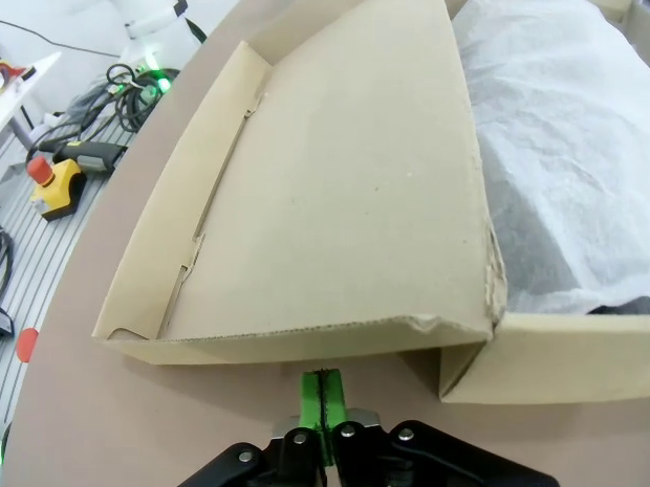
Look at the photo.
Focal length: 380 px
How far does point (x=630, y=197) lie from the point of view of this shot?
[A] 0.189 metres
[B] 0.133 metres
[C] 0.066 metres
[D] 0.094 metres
[B]
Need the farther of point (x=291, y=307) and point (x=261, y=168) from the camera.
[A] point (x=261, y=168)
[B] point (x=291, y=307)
[A]
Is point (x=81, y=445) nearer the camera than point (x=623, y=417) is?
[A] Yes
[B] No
[B]
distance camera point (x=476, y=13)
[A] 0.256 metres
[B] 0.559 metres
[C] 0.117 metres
[A]
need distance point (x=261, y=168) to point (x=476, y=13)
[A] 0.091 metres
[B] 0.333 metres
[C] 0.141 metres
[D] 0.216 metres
[D]
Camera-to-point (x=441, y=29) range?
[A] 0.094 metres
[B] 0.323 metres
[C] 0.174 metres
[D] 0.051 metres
[C]
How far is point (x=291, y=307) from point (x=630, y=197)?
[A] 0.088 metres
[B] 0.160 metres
[B]
